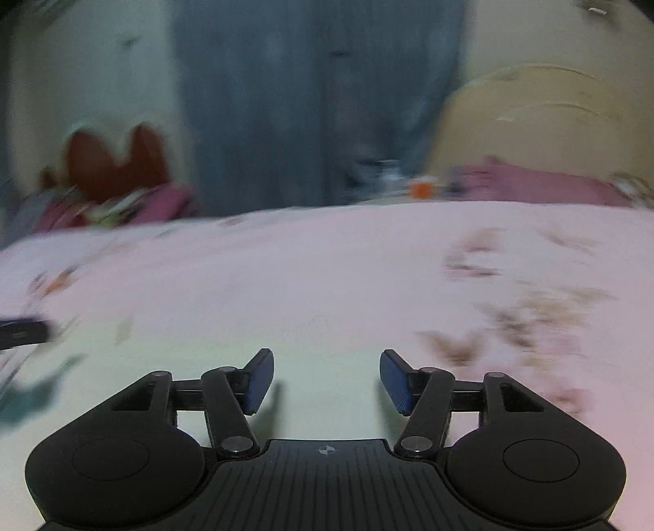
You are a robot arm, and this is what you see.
(1) I'm trying to tell which is farther from the camera, the curtain @ (319, 102) or the spot at (479, 285).
Solution: The curtain @ (319, 102)
(2) Does the gap between the lens and the spot at (339, 65) exceed 200 cm? Return a boolean.
Solution: False
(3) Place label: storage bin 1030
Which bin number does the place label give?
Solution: bin 1030
(4) So how far away from us is the spot at (213, 377) in this picture?
Solution: 9.0 cm
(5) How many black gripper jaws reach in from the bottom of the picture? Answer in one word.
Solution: Two
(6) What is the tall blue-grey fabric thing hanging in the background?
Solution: a curtain
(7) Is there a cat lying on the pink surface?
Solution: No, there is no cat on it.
(8) Depth to the spot at (588, 311), please.
Solution: 20.6 cm
